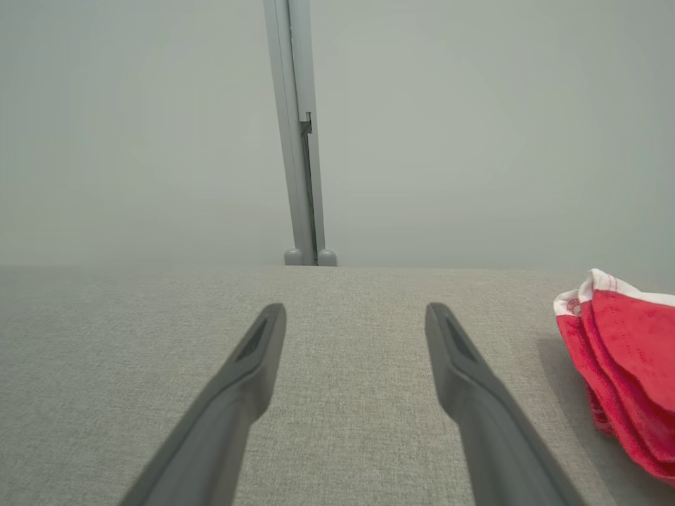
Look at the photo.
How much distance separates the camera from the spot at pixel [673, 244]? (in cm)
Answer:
63.4 cm
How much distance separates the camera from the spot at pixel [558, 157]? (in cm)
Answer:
60.2 cm
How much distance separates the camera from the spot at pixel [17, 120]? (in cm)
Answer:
70.7 cm
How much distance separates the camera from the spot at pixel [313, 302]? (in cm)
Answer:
32.9 cm
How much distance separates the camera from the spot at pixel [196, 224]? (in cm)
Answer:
76.4 cm
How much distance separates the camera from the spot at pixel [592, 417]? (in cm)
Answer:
19.4 cm
